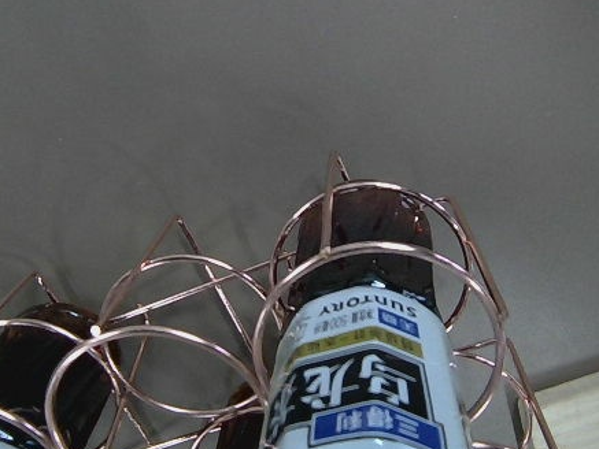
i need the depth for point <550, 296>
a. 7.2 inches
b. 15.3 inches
b. 15.3 inches
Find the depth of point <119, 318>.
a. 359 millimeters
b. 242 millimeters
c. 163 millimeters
a. 359 millimeters
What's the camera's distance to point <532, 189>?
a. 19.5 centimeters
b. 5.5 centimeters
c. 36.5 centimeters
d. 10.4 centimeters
c. 36.5 centimeters
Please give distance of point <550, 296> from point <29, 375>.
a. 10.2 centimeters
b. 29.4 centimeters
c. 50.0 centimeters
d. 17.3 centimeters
b. 29.4 centimeters
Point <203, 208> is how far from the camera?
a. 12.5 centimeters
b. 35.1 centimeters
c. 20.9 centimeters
b. 35.1 centimeters
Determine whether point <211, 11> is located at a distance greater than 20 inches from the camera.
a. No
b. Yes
a. No
